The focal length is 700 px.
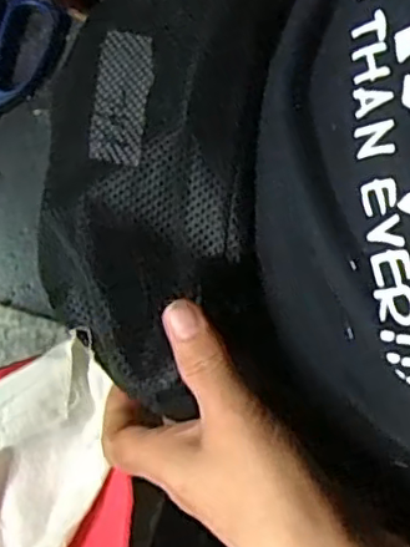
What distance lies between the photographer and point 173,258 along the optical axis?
351 millimetres

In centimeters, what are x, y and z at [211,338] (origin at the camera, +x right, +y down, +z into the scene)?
(0.3, 2.6, 29.2)

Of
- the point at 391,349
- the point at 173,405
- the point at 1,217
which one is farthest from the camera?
the point at 1,217

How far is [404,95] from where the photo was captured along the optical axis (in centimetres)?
22.9

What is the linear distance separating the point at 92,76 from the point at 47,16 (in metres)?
0.096

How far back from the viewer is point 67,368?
1.209 ft

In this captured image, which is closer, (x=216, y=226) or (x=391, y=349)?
(x=391, y=349)

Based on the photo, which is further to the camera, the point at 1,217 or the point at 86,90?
the point at 1,217

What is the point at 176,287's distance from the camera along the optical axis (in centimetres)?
35.0

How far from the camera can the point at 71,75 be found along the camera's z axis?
1.325 ft

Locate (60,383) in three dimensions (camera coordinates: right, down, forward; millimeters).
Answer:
(-71, 53, 368)

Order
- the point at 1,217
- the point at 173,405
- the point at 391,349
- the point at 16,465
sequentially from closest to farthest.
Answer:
the point at 391,349 → the point at 173,405 → the point at 16,465 → the point at 1,217

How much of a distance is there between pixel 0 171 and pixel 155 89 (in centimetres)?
13.3

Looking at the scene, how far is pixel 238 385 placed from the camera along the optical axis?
0.937 ft

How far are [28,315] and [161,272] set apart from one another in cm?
10.5

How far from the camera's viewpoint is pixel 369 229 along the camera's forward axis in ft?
0.800

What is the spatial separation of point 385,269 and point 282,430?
0.079 meters

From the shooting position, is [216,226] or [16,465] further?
[16,465]

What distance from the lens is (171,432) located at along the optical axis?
304 mm

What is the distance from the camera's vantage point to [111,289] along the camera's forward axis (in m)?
0.359

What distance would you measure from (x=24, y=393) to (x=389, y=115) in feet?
0.746

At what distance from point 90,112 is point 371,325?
216 millimetres

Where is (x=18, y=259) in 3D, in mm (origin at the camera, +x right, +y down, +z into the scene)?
(-113, -10, 443)
